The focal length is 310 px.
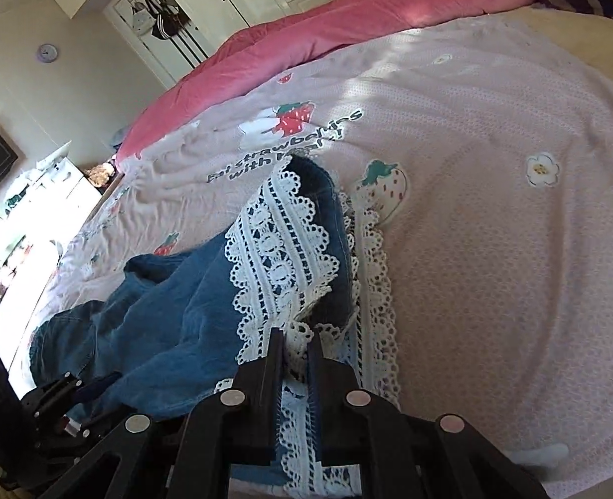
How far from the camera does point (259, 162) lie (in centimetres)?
40.8

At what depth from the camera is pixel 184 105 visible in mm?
811

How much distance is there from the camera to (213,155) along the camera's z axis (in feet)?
1.75

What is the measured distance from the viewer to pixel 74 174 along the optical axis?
1.50 m

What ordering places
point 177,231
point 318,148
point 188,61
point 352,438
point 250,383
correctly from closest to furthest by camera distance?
1. point 352,438
2. point 250,383
3. point 318,148
4. point 177,231
5. point 188,61

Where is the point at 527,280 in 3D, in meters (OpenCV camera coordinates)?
(0.121, 0.015, 0.135)

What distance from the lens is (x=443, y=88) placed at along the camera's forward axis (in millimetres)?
294

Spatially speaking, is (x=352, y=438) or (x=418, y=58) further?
(x=418, y=58)

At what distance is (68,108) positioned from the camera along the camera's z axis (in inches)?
70.90

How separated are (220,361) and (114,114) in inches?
121.51

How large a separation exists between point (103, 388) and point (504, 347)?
1.011ft

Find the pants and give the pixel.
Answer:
(178,313)

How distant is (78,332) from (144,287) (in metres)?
0.16

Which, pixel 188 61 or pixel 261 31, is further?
pixel 188 61

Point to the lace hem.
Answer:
(282, 244)

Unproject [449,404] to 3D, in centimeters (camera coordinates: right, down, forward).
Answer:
(7.2, 7.6, 12.5)

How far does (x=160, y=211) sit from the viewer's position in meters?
0.50

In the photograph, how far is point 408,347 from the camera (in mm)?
151

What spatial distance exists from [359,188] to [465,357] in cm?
16.2
